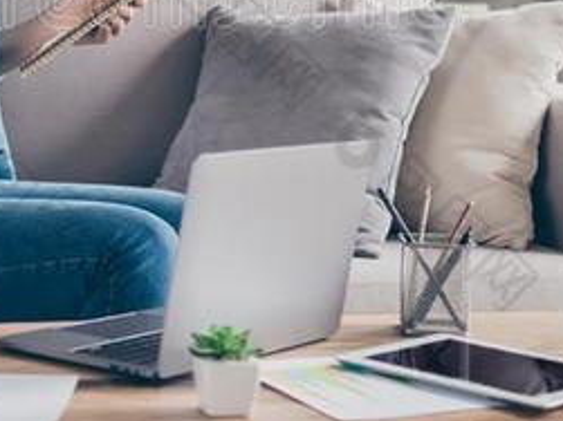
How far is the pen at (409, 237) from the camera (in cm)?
151.3
